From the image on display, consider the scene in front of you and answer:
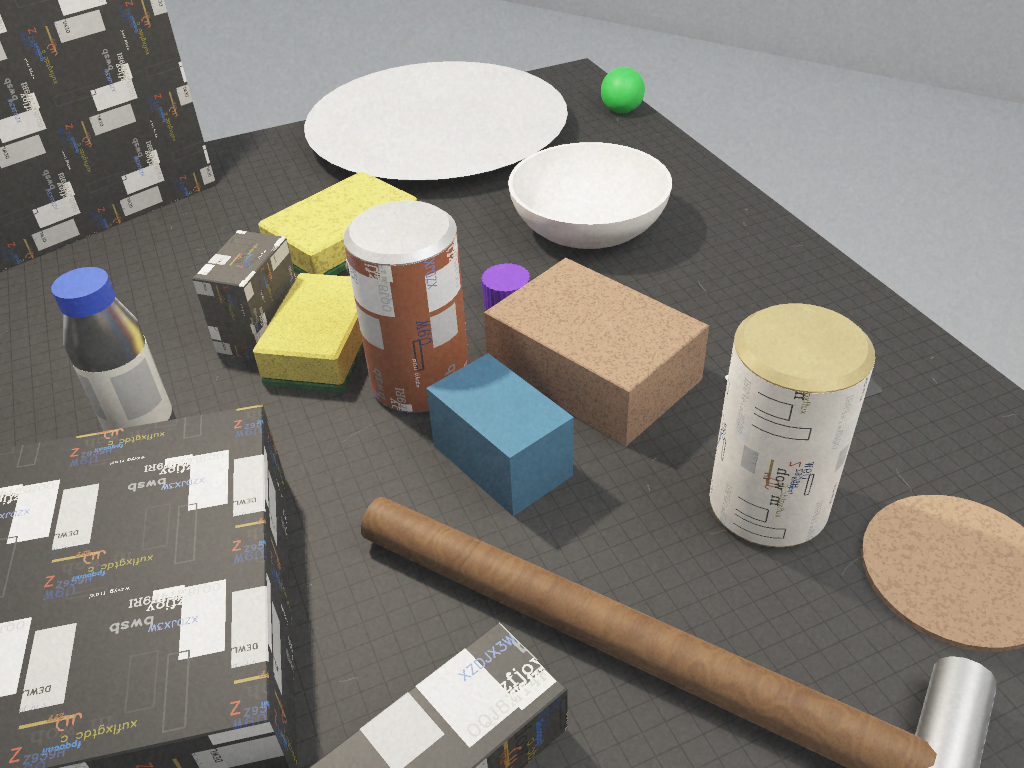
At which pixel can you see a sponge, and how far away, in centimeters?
[312,336], 60.3 centimeters

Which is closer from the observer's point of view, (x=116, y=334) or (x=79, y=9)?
(x=116, y=334)

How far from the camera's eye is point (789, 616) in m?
0.47

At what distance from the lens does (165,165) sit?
0.78 meters

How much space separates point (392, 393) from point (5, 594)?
0.790 ft

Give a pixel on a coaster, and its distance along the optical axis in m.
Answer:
(949, 570), 0.479 m

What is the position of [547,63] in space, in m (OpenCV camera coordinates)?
(0.128, -1.157, 3.298)

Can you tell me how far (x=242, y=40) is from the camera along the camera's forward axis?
3.57 metres

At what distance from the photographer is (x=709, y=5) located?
10.862 feet

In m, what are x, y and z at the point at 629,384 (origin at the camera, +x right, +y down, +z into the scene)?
(0.069, 0.000, 0.533)

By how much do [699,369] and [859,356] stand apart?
16.8cm

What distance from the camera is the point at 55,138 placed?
0.71m

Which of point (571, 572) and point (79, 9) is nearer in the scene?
point (571, 572)

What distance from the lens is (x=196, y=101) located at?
10.393 feet

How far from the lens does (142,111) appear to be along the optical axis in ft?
2.44

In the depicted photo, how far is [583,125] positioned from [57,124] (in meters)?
0.46

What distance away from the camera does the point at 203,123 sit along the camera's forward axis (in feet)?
9.96

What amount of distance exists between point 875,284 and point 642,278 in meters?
0.17
